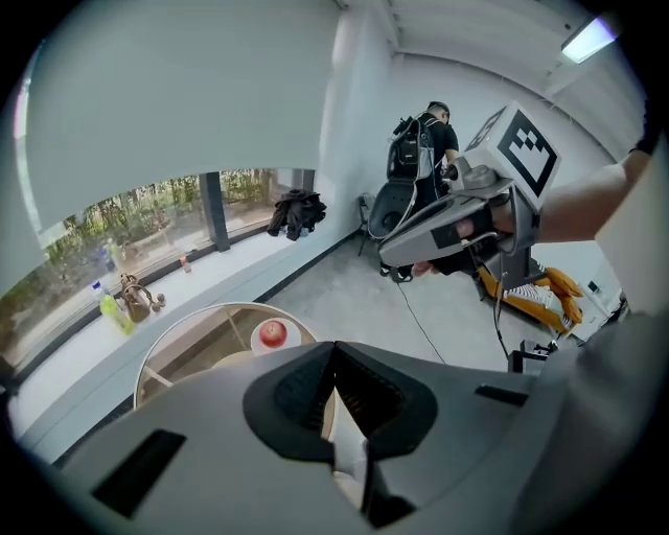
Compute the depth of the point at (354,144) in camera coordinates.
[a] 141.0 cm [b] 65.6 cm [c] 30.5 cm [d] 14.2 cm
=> [a] 141.0 cm
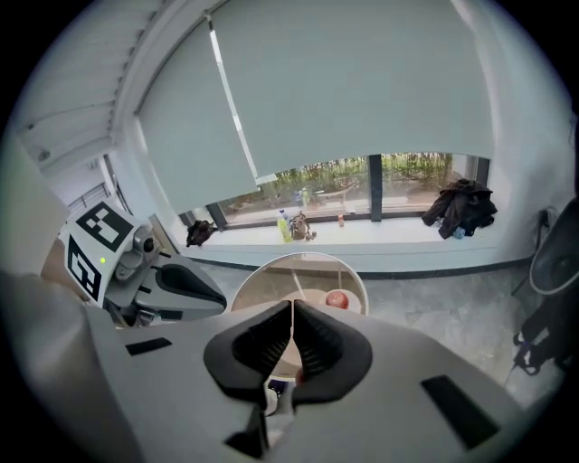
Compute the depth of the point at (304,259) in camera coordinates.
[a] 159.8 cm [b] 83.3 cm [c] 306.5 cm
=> [b] 83.3 cm
